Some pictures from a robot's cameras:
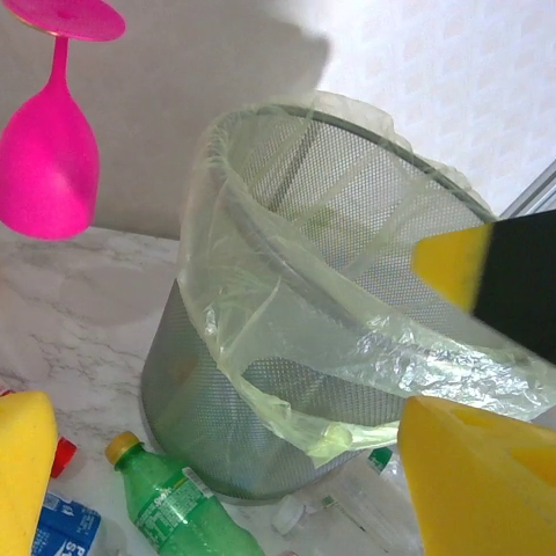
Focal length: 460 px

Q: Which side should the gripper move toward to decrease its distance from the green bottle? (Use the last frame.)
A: Left
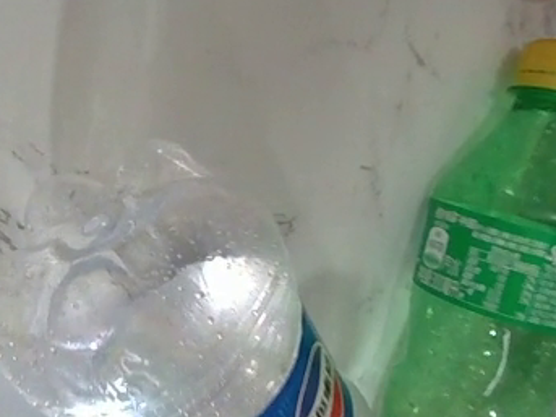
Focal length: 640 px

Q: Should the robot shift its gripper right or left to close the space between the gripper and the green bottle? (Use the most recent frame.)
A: Right
